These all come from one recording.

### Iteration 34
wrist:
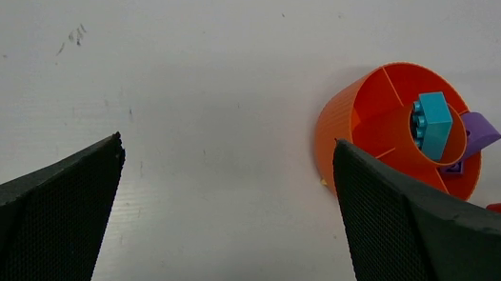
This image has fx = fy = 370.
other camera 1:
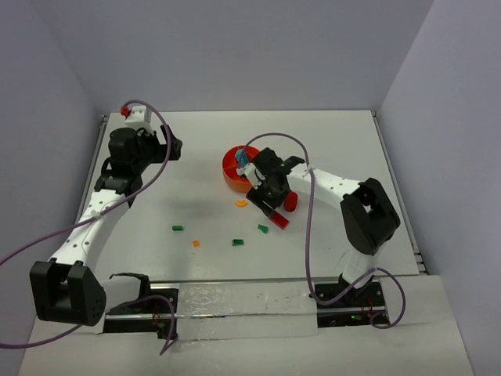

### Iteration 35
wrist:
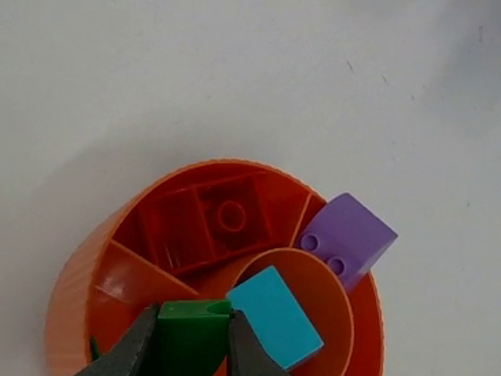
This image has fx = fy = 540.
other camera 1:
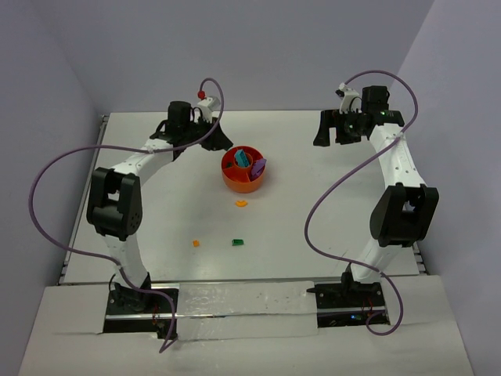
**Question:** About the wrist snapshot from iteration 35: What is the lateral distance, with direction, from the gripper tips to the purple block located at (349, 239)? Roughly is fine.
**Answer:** Looks like 6 centimeters right.

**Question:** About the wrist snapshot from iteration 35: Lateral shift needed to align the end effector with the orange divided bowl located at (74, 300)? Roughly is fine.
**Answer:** 5 centimeters left.

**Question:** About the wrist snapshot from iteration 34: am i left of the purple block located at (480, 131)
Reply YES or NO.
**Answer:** YES

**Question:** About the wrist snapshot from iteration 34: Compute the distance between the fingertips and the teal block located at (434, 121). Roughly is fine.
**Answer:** Close to 22 centimeters.

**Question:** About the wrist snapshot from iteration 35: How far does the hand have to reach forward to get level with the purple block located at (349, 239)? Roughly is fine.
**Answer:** Looks like 8 centimeters.

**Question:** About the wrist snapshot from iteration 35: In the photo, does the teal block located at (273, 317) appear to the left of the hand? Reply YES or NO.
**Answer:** NO

